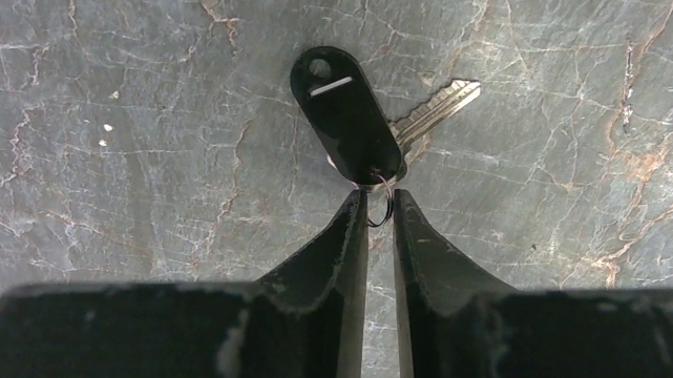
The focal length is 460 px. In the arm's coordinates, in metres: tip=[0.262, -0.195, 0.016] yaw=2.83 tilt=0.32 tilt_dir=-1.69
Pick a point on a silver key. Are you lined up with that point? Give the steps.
Silver key: pixel (440, 107)
Where the gripper would land: (380, 184)
Offset right in the picture ~ 0.018 m
Offset up in the picture ~ 0.031 m
Picture right, in the arm's axes = (cos(yaw), sin(yaw)) = (cos(2.83), sin(2.83)) = (-0.952, 0.307)
Picture up, in the arm's axes = (-sin(yaw), cos(yaw)) = (-0.307, -0.952)
Move = offset right * picture right + offset up * picture up = 0.018 * (-0.952, 0.307) + 0.031 * (-0.307, -0.952) = (-0.027, -0.024) m
Goal = tip + move = (0.262, -0.195) + (-0.027, -0.024) = (0.235, -0.219) m
Length of the move = sqrt((-0.027)**2 + (-0.024)**2) = 0.036 m
Lined up (within 0.02 m)? 0.036 >= 0.02, so no
